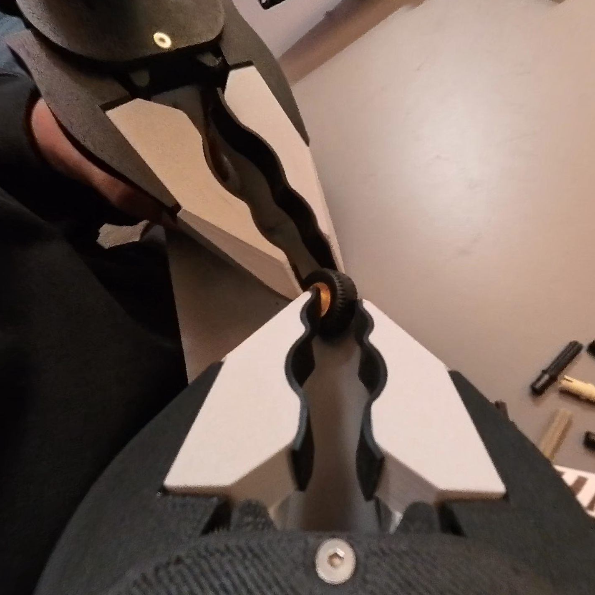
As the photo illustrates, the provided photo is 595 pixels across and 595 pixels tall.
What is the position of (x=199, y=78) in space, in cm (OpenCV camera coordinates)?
(-4.0, -9.3, 16.3)

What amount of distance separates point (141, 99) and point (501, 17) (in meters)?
0.189

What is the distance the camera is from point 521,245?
136 millimetres

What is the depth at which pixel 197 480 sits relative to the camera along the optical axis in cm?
6.4

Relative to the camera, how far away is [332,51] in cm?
23.8

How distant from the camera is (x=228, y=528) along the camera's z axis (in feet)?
0.199

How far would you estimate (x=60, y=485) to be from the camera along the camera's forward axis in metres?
0.159

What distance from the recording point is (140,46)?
0.142m

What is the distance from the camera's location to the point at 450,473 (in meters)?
0.060

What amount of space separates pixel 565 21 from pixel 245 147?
17.0 centimetres

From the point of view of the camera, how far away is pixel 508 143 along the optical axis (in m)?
0.156

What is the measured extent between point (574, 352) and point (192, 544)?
131 mm

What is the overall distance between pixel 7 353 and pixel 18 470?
2.20 inches

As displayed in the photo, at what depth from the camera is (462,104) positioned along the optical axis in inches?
6.91

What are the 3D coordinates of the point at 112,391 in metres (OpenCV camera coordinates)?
(-0.098, 0.053, 0.191)

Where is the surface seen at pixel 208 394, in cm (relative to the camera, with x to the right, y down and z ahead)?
(-2.1, 2.5, 8.6)
